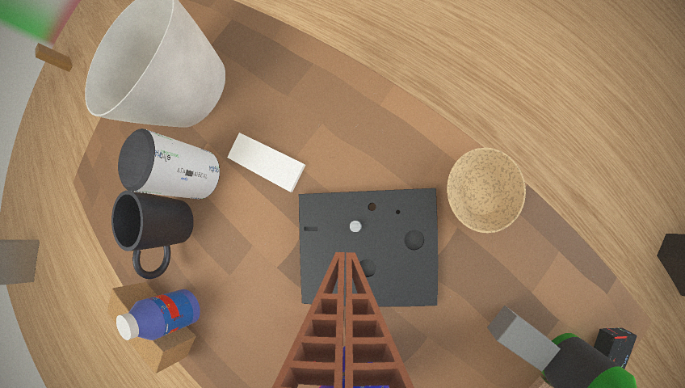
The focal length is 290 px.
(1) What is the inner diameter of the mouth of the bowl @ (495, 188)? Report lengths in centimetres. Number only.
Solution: 8.0
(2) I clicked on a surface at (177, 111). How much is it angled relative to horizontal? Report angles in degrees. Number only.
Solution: 79
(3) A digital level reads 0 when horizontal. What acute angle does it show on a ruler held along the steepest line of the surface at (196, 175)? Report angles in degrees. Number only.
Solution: 90
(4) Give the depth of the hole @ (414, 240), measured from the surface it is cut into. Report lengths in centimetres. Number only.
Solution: 0.7
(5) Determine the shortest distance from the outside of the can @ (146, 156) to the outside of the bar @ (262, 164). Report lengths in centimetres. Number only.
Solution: 1.6
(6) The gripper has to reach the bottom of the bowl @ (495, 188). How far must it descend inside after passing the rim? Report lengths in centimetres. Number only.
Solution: 2.5
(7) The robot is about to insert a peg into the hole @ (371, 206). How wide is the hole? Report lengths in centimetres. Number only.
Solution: 0.9
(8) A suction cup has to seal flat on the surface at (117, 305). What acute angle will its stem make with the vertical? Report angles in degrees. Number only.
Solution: 0
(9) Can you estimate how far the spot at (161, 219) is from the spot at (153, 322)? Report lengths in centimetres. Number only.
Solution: 12.4
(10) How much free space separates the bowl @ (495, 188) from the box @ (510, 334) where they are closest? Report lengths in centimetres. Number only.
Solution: 8.7
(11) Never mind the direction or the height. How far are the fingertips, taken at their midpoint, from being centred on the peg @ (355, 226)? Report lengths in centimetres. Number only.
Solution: 2.5
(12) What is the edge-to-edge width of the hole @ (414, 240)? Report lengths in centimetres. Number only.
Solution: 2.1
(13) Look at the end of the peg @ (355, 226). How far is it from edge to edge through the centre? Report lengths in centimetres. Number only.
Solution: 1.2
